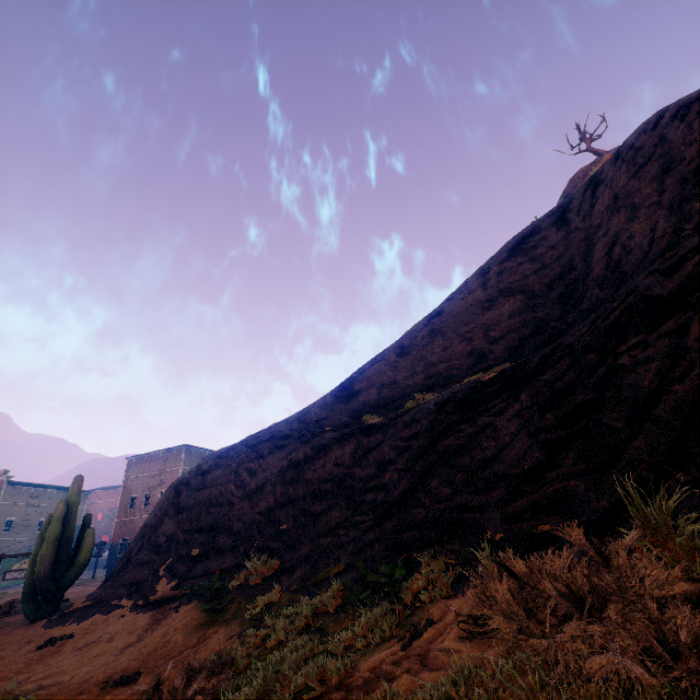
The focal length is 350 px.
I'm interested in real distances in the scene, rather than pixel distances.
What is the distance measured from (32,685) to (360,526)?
5.51 m

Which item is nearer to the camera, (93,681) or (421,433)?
(93,681)

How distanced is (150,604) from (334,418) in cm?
779

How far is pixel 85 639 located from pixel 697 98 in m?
18.0

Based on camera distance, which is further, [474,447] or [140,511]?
[140,511]

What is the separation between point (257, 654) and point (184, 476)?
12164mm

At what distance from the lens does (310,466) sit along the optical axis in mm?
11062

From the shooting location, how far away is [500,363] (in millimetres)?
10875

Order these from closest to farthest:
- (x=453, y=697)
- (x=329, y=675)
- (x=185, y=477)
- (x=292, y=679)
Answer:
(x=453, y=697) → (x=329, y=675) → (x=292, y=679) → (x=185, y=477)

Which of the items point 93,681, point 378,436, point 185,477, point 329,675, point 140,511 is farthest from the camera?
point 140,511

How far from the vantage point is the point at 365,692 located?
254 cm

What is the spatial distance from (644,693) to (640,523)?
95 centimetres

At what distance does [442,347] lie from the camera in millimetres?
13961

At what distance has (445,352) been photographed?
1361 cm

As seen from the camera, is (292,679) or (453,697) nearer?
(453,697)

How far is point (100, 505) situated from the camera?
2557 inches

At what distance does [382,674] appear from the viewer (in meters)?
2.71

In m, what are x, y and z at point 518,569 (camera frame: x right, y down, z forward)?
(1.12, 1.46, 2.32)

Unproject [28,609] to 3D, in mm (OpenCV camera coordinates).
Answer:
(-9423, 7625, 10273)

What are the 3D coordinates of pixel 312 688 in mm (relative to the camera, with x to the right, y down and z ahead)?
(-325, 2913, 3012)

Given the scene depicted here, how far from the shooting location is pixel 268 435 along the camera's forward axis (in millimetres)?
15453

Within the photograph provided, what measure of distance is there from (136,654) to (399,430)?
689 centimetres

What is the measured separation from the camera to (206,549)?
995 centimetres
